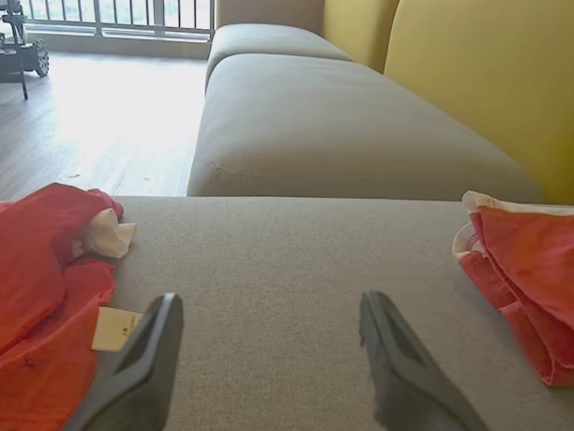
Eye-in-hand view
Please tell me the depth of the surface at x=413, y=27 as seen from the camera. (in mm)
Around 1497 mm.

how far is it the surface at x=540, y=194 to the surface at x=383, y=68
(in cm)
Around 115.7 cm.

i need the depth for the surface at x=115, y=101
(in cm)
Around 239.5 cm.

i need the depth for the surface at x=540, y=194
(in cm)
Around 80.1 cm.

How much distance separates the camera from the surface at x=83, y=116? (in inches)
Around 83.7 in.

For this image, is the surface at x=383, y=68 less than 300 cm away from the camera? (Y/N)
Y.

